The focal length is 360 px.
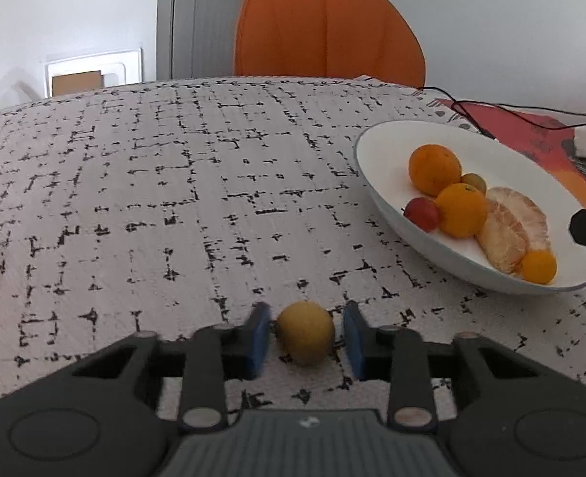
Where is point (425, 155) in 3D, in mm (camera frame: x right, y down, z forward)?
(99, -62, 253)

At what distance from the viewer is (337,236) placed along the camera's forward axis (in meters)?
0.226

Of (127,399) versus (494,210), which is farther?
(494,210)

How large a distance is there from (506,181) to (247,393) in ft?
0.935

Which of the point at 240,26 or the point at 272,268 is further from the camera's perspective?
the point at 240,26

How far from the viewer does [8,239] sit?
0.179 m

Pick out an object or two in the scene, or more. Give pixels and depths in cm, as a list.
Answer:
- yellow-brown round fruit (305, 333): 14.2 cm
- patterned tablecloth (143, 175): 24.6 cm

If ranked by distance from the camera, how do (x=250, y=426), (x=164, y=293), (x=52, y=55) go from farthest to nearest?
(x=52, y=55) → (x=164, y=293) → (x=250, y=426)

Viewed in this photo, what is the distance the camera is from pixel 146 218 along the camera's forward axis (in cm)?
21.4

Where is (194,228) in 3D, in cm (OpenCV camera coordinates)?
(-6.1, -0.6, 21.5)

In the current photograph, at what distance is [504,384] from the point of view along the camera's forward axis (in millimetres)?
63

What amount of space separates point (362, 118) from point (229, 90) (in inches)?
6.51

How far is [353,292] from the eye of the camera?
0.193m

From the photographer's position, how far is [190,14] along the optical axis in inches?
51.90

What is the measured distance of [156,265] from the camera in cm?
19.0

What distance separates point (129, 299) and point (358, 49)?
77.9 cm

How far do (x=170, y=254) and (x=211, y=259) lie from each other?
0.95 inches

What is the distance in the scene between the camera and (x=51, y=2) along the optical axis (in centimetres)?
102.7
